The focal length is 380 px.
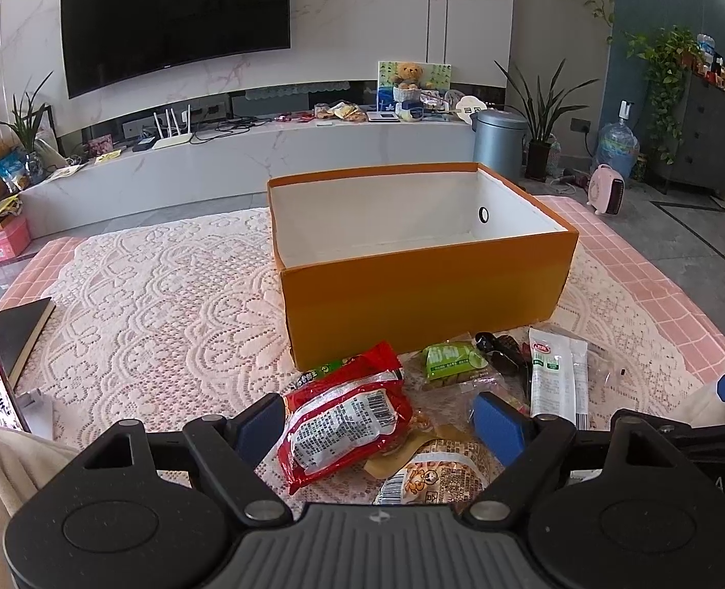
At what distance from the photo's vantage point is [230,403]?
31.8 cm

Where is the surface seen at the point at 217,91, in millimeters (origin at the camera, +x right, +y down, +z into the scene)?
(-719, -998, 1600)

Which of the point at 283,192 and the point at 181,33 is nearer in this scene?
the point at 283,192

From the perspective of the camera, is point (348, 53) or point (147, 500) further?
point (348, 53)

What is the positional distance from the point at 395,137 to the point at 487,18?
0.88m

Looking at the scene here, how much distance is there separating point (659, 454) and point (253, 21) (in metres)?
1.89

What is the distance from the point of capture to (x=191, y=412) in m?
0.31

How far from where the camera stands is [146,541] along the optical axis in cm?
4.5

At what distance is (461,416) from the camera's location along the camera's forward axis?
0.29 meters

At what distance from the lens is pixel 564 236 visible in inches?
13.04

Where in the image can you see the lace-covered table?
(161,299)

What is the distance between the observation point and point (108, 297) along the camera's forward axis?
0.44 meters

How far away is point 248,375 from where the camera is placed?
13.53 inches

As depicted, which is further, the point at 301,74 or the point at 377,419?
the point at 301,74

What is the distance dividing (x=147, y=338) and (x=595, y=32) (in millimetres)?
2611

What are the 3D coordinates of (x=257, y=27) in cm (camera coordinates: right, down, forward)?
(-48.4, -120.0, 137.4)

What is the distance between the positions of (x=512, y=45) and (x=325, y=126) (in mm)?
1151

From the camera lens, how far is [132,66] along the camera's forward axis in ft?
4.39
